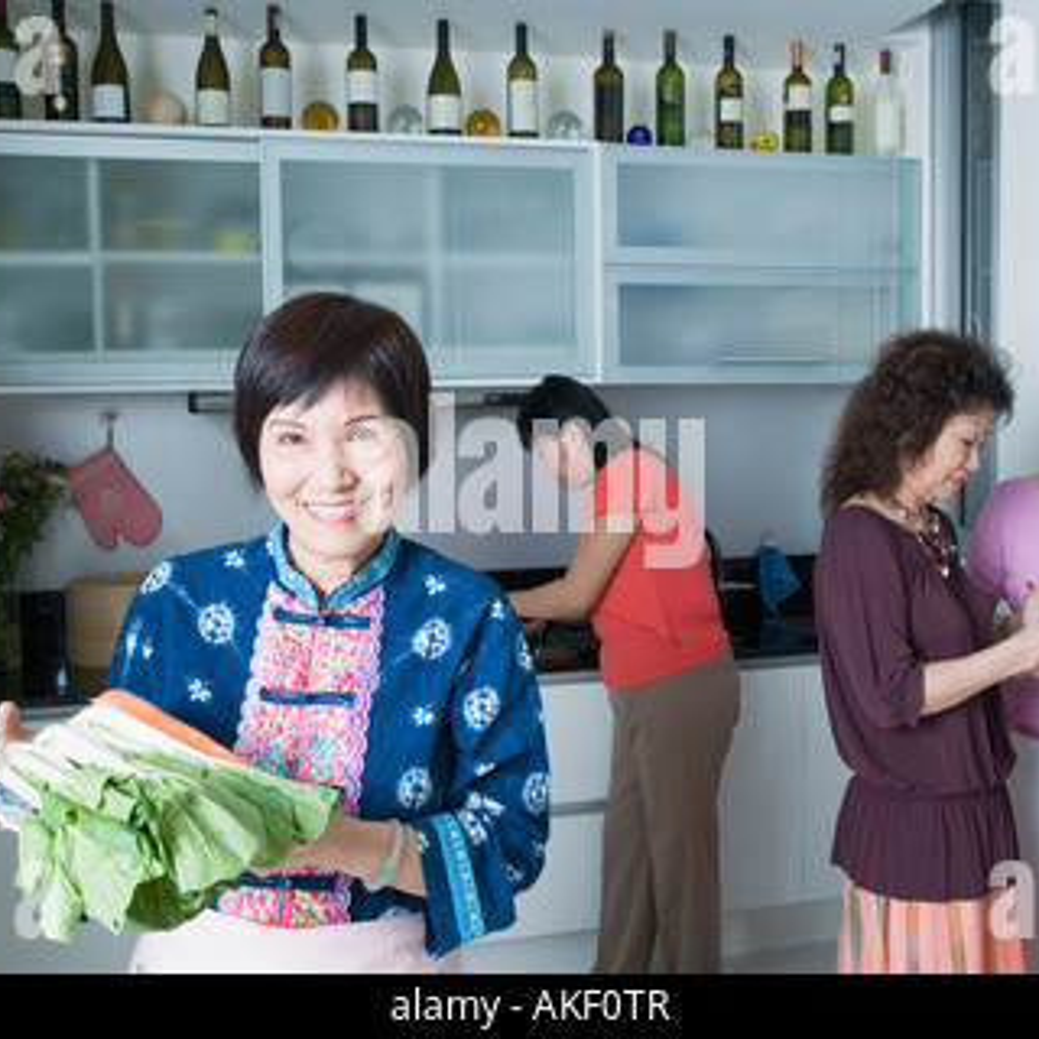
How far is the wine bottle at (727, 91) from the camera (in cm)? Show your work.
Edge pixels: (729, 34), (728, 150)
Actual span ≈ 30.3 cm
Span in pixels = √((729 − 728)² + (150 − 34)²) = 116 px
Focal length ≈ 1160 px
Depth = focal length × actual span / span in pixels = 1160 × 30.3 / 116 = 303.0 cm
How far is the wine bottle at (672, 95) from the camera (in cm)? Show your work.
Edge pixels: (671, 29), (670, 147)
Actual span ≈ 31.0 cm
Span in pixels = √((671 − 670)² + (147 − 29)²) = 118 px
Depth = focal length × actual span / span in pixels = 1160 × 31.0 / 118 = 304.7 cm
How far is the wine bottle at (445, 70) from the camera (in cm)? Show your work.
Edge pixels: (445, 18), (444, 135)
Actual span ≈ 28.8 cm
Span in pixels = √((445 − 444)² + (135 − 18)²) = 117 px
Depth = focal length × actual span / span in pixels = 1160 × 28.8 / 117 = 285.5 cm
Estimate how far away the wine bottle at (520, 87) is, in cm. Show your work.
Edge pixels: (523, 21), (522, 137)
Actual span ≈ 29.0 cm
Span in pixels = √((523 − 522)² + (137 − 21)²) = 116 px
Depth = focal length × actual span / span in pixels = 1160 × 29.0 / 116 = 290.0 cm
